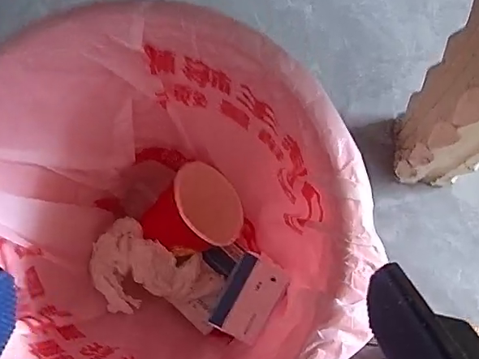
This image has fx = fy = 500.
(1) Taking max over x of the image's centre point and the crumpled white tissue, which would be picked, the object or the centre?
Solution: the centre
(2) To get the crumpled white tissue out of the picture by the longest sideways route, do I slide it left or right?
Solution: right
